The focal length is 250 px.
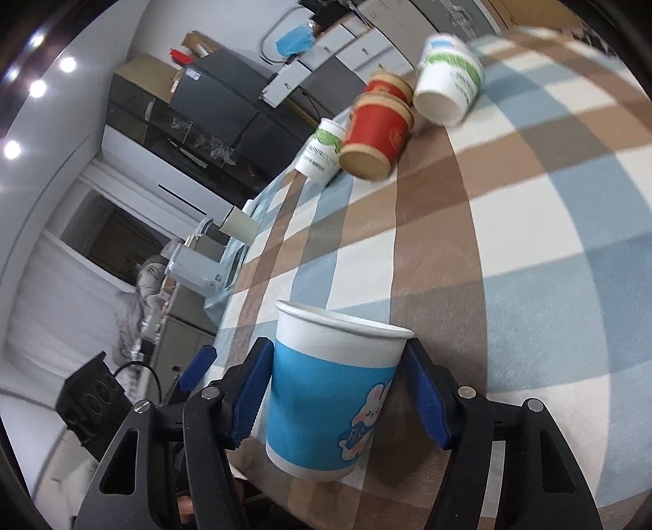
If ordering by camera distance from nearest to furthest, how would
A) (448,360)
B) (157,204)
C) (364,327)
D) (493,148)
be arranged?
1. (364,327)
2. (448,360)
3. (493,148)
4. (157,204)

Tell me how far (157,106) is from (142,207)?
140.3 centimetres

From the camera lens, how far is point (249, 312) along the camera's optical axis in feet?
1.088

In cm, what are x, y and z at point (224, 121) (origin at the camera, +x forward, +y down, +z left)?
(162.6, -134.4, 94.8)

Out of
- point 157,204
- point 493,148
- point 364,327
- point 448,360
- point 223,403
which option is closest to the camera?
point 223,403

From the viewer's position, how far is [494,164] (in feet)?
0.485

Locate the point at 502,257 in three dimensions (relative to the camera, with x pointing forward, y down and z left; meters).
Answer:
(0.120, -0.014, -0.094)

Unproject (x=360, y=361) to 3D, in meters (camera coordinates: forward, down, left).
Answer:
(0.094, 0.031, -0.009)

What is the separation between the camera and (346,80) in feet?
5.196

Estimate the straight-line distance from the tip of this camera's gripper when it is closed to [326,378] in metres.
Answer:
0.036

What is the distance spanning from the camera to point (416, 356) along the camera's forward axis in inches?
3.90

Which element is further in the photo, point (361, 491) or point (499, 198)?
point (499, 198)

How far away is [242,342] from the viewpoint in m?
0.306

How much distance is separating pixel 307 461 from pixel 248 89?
7.434ft

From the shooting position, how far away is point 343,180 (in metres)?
0.314

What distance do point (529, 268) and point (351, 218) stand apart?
0.599 ft

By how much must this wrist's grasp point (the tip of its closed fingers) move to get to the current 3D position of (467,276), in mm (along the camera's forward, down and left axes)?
(4, -40, -75)

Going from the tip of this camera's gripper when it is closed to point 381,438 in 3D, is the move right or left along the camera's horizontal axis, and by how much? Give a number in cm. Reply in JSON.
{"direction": "right", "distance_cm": 2.4}

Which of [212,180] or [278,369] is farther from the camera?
[212,180]

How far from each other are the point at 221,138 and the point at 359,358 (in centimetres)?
236.7

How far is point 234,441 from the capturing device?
0.062 metres

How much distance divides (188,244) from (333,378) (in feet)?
3.810

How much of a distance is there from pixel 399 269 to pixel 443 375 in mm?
100

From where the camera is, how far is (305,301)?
243 mm

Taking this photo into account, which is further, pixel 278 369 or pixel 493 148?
pixel 493 148

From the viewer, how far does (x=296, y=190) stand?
17.20 inches

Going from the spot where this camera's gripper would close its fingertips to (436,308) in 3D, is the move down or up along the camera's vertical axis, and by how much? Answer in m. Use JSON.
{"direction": "up", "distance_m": 0.021}
